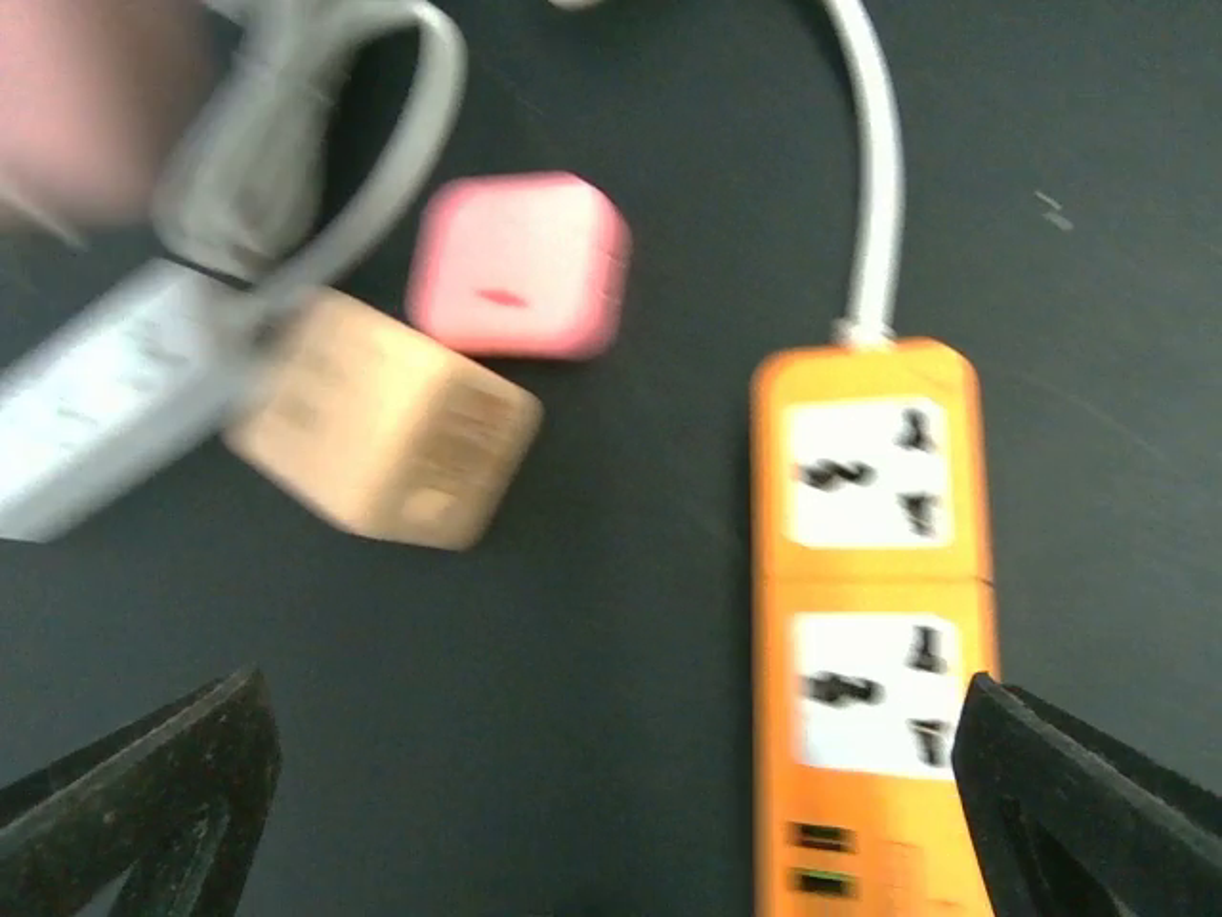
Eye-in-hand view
<question>Which way, right or left in the camera's view, would the orange plastic power strip at x=875, y=635 move if kicked on the side turned toward the tan cube at x=392, y=434?</question>
<answer>Right.</answer>
<question>Assuming grippers parked at each side edge of the image and the closer one picks things up, will the right gripper pick up the orange plastic power strip at x=875, y=635?</question>
<answer>Yes.</answer>
